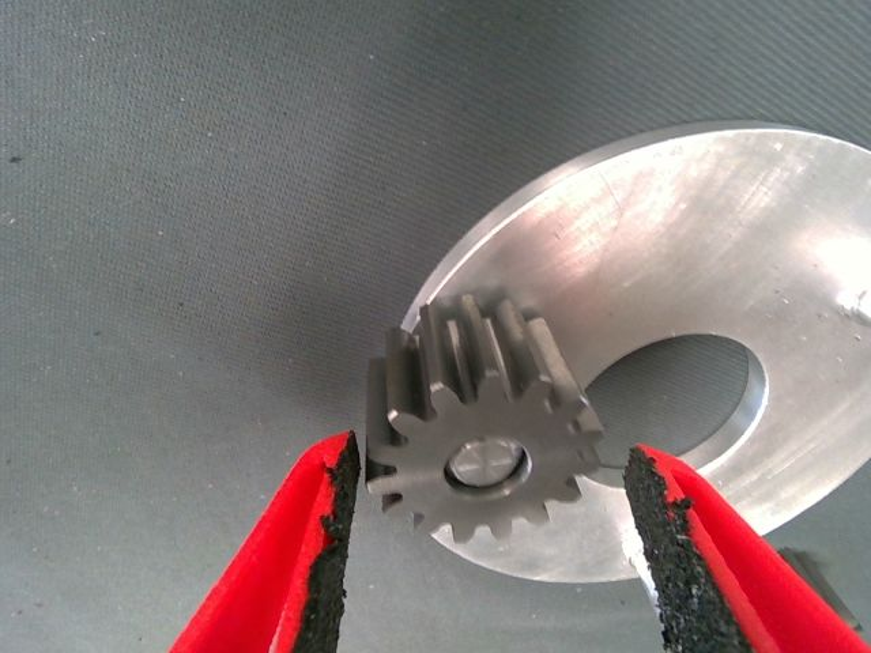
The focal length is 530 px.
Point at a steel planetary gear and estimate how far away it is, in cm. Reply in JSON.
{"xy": [485, 429], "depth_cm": 8.4}
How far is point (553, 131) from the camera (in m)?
0.10
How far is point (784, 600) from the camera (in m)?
0.06
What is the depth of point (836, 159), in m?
0.10
